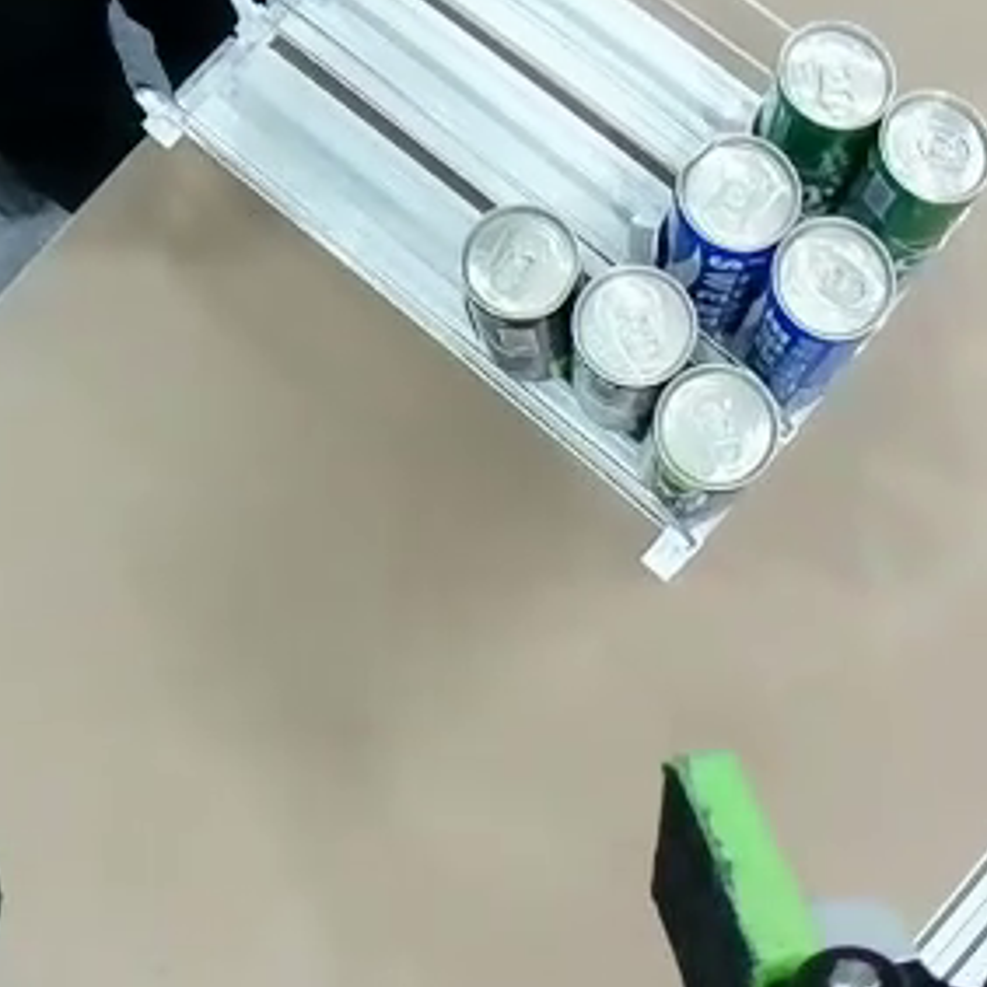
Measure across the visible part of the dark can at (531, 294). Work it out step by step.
Actual size ≈ 4.6 cm
Endpoints: (467, 294), (575, 294)
Apparent size = 575 − 467 = 108 px
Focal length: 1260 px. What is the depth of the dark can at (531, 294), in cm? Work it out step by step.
Distance = focal length × actual size / apparent size = 1260 × 4.6 / 108 = 53.7 cm
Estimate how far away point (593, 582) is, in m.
0.61
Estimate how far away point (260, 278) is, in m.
0.67
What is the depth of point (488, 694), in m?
0.61
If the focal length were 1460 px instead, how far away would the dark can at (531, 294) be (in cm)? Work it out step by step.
Distance = focal length × actual size / apparent size = 1460 × 4.6 / 108 = 62.2 cm
